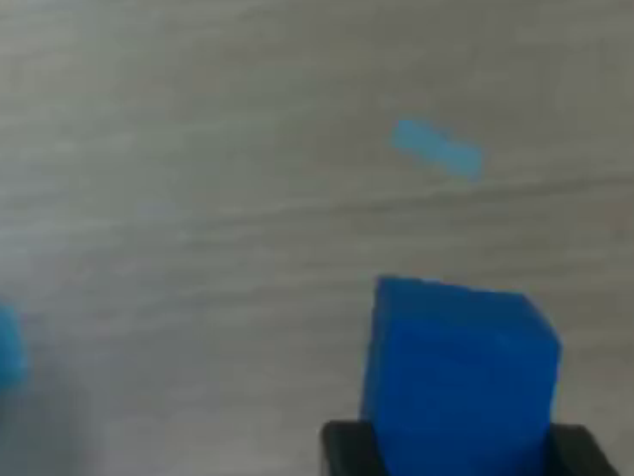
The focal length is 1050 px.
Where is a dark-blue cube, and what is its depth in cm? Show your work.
Pixel: (463, 360)
Opposite edges: (366, 376), (552, 401)
Size in the image = √((552 - 366)² + (401 - 376)²) = 188 px
Physical size ≈ 2.7 cm
Depth = focal length × physical size / size in the image = 1050 × 2.7 / 188 = 15.1 cm
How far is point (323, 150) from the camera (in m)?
0.265
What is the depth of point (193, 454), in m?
0.285
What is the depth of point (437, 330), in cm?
15.4
